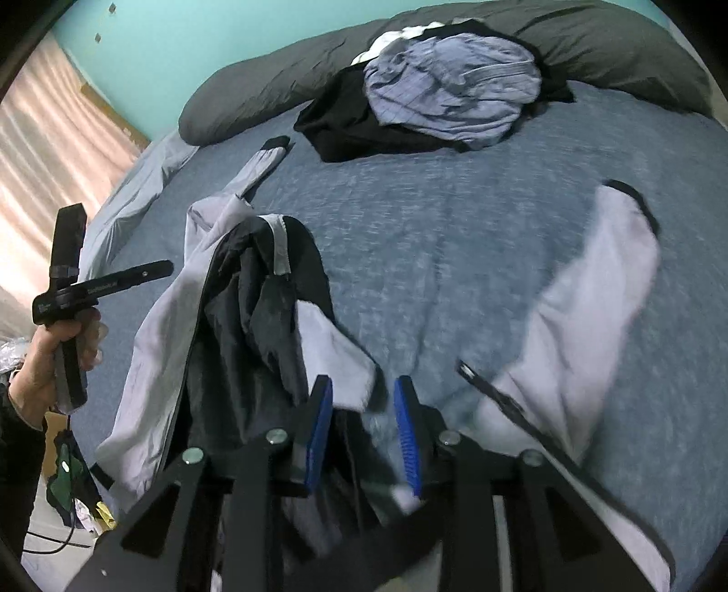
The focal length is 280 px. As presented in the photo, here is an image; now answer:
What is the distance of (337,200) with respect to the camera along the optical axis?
1.268 feet

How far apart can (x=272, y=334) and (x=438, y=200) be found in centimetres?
25.2

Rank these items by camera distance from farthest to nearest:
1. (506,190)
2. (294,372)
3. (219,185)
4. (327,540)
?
(219,185)
(506,190)
(294,372)
(327,540)

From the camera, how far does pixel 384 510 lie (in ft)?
0.593

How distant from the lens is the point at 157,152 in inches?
36.97

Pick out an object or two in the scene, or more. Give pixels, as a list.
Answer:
- curtain (50, 137)

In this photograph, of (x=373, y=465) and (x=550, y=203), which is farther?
(x=550, y=203)

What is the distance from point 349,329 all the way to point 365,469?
5.39 inches

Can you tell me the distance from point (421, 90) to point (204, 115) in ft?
2.831

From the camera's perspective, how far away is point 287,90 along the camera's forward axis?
623mm

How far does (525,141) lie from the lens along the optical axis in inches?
12.66

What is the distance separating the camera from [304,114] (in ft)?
1.468

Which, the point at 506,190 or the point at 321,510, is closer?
the point at 321,510

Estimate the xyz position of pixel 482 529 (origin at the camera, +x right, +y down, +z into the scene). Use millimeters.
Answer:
(27, 48, 42)

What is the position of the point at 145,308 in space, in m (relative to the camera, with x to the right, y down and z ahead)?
(-0.469, -0.002, 0.482)

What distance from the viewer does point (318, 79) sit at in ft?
1.922

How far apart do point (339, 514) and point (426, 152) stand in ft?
1.537

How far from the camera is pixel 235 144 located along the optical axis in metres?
0.744
